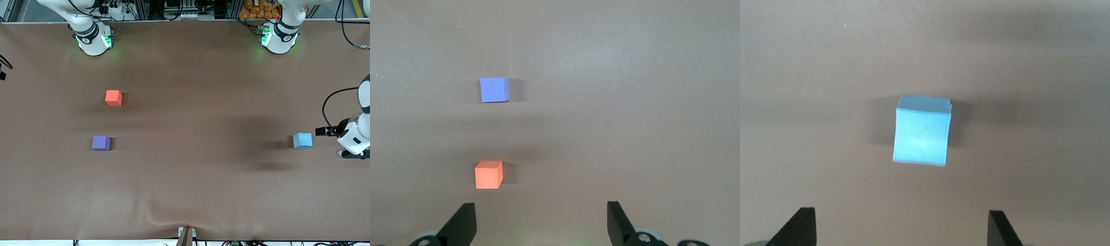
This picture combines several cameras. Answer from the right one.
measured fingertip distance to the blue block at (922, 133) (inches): 6.2
